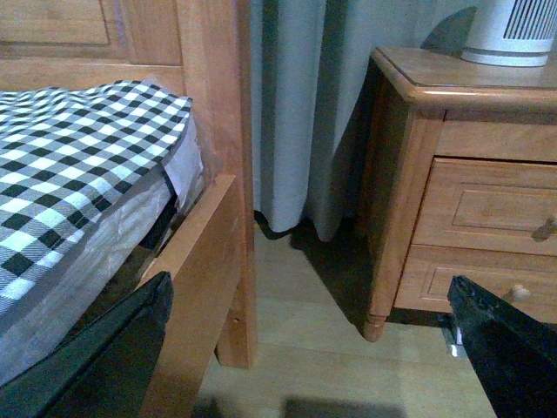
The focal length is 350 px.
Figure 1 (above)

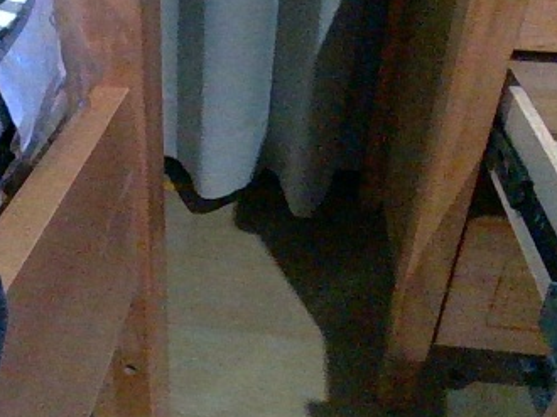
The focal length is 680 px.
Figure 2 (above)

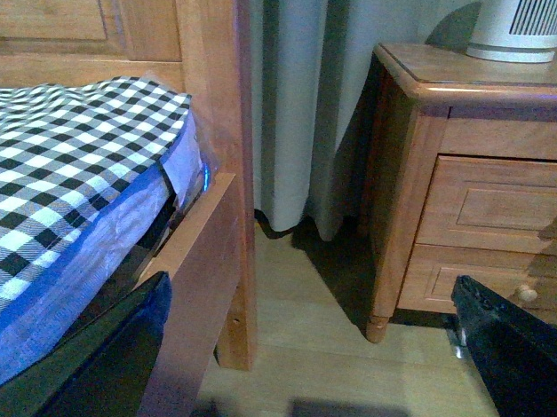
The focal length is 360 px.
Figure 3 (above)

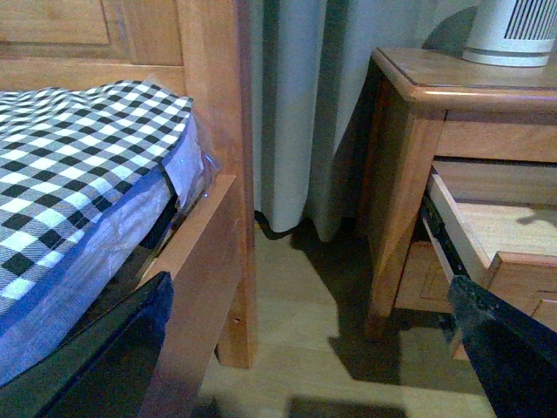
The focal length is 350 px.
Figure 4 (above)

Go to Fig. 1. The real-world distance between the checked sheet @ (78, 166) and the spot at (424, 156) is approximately 39 centimeters.
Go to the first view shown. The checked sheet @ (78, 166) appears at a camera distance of 23 centimeters.
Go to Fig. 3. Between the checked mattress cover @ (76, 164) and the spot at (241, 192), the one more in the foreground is the checked mattress cover @ (76, 164).
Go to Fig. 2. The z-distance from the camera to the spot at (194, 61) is 85 centimeters.
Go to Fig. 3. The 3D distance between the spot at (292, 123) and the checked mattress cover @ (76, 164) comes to 60 centimeters.
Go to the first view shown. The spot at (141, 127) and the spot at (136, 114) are 2 centimeters apart.
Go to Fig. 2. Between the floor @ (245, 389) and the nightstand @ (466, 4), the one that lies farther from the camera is the floor.
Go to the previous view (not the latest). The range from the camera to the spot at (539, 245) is 50 centimeters.
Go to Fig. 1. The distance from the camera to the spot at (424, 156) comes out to 45 centimeters.
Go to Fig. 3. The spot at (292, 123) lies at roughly 78 centimeters from the camera.
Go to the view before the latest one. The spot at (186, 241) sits 30 centimeters from the camera.
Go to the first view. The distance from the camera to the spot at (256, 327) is 64 centimeters.
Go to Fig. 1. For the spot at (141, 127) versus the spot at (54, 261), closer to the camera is the spot at (54, 261).
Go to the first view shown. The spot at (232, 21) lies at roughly 33 centimeters from the camera.
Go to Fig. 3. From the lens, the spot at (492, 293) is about 9 centimeters away.
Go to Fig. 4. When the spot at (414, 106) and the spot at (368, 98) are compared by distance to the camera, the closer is the spot at (414, 106).
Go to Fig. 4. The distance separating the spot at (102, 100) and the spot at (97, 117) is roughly 4 centimeters.
